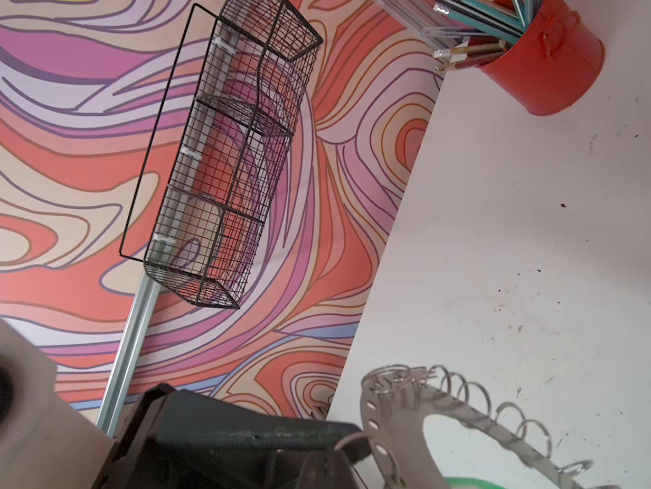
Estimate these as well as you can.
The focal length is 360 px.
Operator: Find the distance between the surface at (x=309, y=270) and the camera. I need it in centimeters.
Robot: 67.4
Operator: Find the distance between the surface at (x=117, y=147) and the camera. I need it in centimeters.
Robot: 52.3
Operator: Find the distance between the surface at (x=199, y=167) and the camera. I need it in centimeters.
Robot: 55.4
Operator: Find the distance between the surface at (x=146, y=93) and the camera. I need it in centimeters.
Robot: 52.9
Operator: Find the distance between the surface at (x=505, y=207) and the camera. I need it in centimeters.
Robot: 46.7
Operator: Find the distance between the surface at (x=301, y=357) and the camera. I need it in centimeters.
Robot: 69.0
